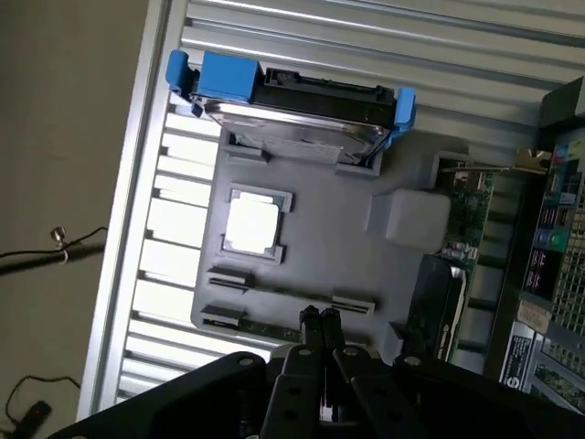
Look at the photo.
[request] Can you tell how far the surface at (178, 17) is from the camera (centimeters)? Roughly is fine. Digits only.
[reply] 33
[request] Which would the camera see as farther away: the upright expansion card @ (441, 306) or the square silver processor @ (250, 222)?
[reply] square silver processor
[request] Along the camera's optical axis, how much farther is the surface at (86, 271) than the surface at (320, 123) (centimeters)? Roughly is fine. Digits only.
[reply] 104
[request] Which of the surface at (263, 21) and the surface at (111, 157) is at the front, depth-wise?
[reply] surface at (263, 21)
